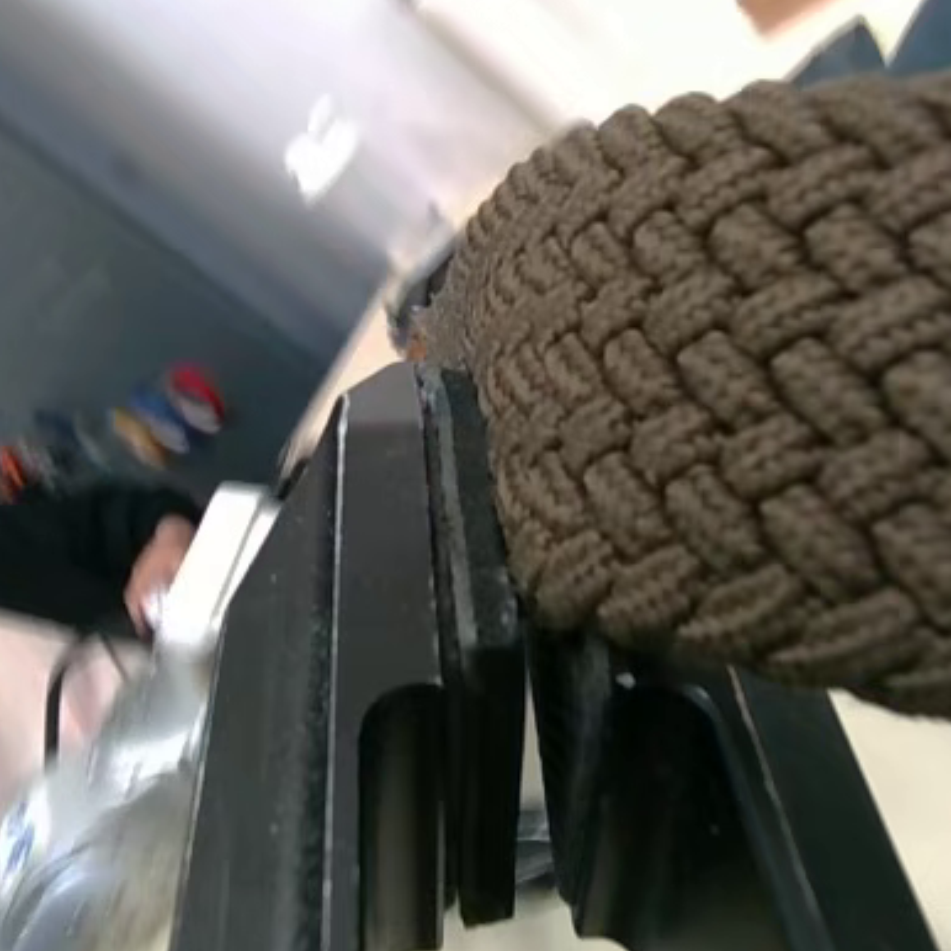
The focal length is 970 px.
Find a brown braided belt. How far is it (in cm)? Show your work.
Location: (838, 365)
Edges: (817, 89), (817, 683)
Size in pixels = 683 - 89 = 594 px
True size ≈ 3.6 cm
Distance = focal length * true size / size in pixels = 970 * 3.6 / 594 = 5.9 cm
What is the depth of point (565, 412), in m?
0.062
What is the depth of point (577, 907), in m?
0.070
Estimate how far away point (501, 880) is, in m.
0.066
